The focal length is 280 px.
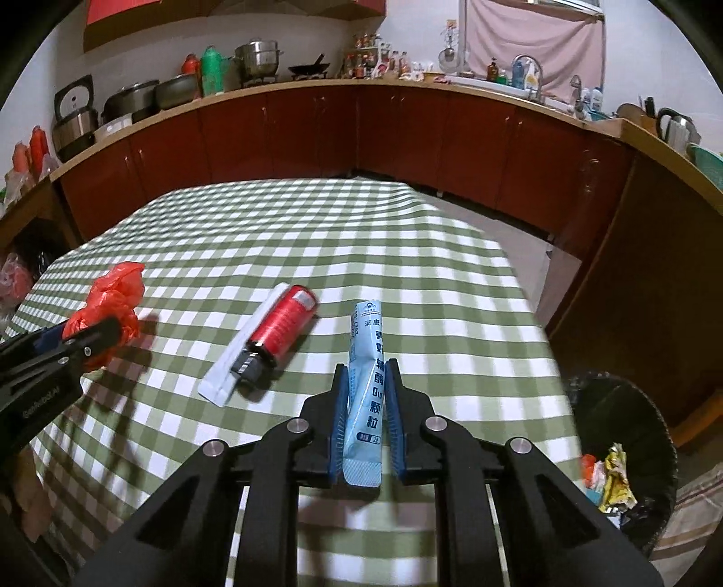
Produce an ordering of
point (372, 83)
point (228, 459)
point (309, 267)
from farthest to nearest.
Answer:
point (372, 83)
point (309, 267)
point (228, 459)

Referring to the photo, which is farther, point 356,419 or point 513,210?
point 513,210

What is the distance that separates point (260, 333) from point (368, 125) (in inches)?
74.80

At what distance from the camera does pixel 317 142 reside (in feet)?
4.839

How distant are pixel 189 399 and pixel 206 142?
129.4cm

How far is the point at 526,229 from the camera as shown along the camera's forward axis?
1.468 metres

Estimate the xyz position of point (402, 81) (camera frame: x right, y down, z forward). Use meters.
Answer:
(0.214, -1.346, 1.259)

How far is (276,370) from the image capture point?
6.19 inches

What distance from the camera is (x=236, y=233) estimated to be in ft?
0.903

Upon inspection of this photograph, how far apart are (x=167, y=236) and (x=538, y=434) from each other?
42.7cm

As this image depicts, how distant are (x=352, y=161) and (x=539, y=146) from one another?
1.273 meters

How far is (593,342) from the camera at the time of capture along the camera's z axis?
0.464m

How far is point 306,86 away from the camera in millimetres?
1174

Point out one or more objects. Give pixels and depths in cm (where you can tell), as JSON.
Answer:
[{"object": "pale blue sachet", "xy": [367, 384], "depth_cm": 10.9}, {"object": "white packet", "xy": [224, 375], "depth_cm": 14.9}, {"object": "dark trash bin", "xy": [633, 461]}, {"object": "black cap", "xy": [252, 366], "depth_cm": 13.9}]

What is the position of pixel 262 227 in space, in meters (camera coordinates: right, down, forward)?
(-0.117, -0.087, 0.289)

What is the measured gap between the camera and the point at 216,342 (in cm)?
17.1

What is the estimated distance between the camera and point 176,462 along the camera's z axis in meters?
0.109

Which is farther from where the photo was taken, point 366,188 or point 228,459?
point 366,188
